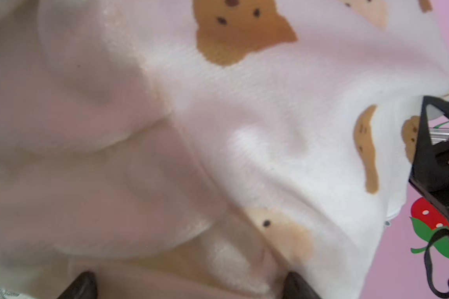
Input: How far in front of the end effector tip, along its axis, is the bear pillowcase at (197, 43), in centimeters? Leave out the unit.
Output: 2.2
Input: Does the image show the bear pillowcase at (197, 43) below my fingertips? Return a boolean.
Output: false
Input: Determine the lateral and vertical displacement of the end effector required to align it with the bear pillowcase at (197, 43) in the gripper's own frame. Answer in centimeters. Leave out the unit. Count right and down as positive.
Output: 0.1, -7.4
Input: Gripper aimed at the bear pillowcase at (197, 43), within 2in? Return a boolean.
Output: false
